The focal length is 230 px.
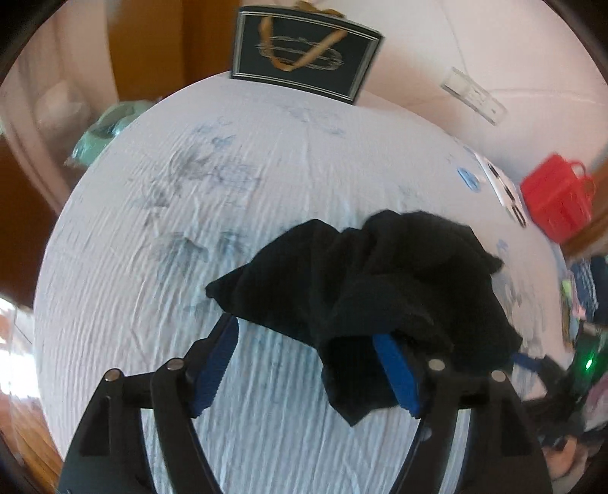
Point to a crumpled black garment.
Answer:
(380, 281)

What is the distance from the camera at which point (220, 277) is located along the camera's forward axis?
21.0cm

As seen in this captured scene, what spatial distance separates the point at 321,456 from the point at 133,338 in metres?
0.209

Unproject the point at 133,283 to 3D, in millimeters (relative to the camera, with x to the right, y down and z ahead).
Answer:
(-168, 24, 186)

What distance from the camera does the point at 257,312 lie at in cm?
18.1

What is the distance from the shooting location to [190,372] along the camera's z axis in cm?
6.7

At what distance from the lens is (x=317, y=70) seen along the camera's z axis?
327mm

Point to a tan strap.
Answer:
[323, 46]

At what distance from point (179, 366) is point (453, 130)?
86.3 cm

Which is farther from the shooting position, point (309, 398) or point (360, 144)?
point (360, 144)

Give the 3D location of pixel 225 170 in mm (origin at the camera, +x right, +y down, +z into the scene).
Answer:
(-96, -109, 259)

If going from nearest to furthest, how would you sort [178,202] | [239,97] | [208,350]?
[208,350] → [178,202] → [239,97]

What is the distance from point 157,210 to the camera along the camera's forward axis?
0.721 ft

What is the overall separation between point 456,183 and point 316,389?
1.450 ft

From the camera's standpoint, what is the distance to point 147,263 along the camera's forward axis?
197 millimetres

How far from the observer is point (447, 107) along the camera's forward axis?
0.502 meters

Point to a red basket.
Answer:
(556,198)

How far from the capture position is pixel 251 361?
7.37 inches

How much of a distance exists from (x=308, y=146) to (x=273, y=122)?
75 millimetres

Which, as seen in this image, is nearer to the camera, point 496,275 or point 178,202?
point 178,202

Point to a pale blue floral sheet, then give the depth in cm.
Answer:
[171,227], 21.7 cm
